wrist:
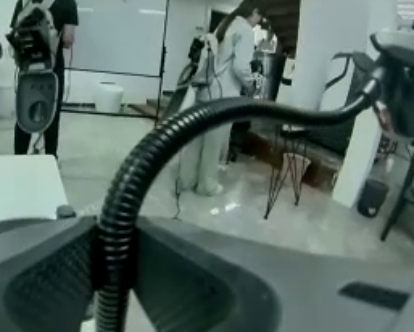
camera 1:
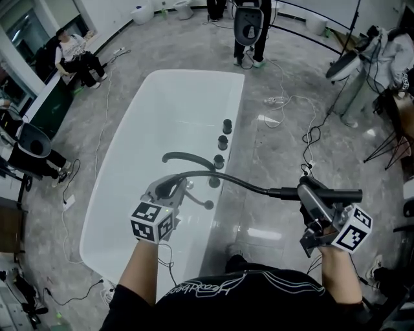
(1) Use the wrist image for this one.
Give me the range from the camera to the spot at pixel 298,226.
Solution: 1.90m.
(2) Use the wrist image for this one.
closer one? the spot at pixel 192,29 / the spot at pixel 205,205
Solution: The spot at pixel 205,205.
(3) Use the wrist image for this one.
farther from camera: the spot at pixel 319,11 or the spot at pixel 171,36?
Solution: The spot at pixel 171,36.
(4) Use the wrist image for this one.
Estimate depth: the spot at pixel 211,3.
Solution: 4.36m.
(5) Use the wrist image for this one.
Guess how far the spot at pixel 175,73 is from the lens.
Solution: 4.40m.
